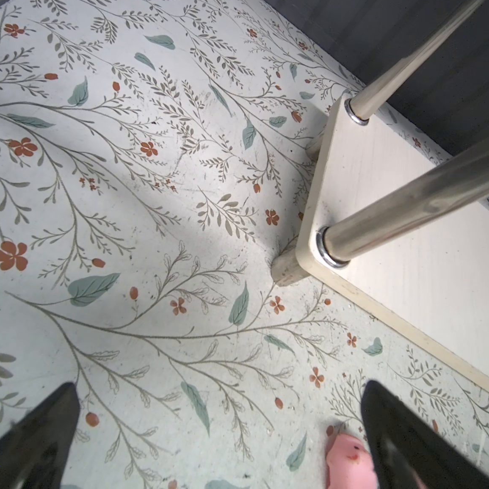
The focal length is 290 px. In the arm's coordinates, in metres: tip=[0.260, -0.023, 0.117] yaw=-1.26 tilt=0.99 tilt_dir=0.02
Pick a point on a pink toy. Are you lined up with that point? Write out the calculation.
Pink toy: pixel (350, 465)
Where the gripper would land if it went straight down: (150, 395)
Offset right in the image ≈ 0.136 m
Offset up in the image ≈ -0.042 m
Image right, in the arm's axes = (cos(yaw), sin(yaw)) = (cos(-1.26), sin(-1.26)) = (0.306, -0.952)
Image up, in the arm's axes = (-sin(yaw), cos(yaw)) = (0.952, 0.306)
Move = offset right · image right + offset up · image up = 0.136 · (0.306, -0.952) + (-0.042) · (0.952, 0.306) = (0.002, -0.142) m
Target = tip + move = (0.260, -0.023) + (0.002, -0.142) = (0.262, -0.165) m
Distance to move = √(0.002² + (-0.142)²) = 0.142 m
Lined up (within 0.02 m)? 0.142 ≥ 0.02, so no
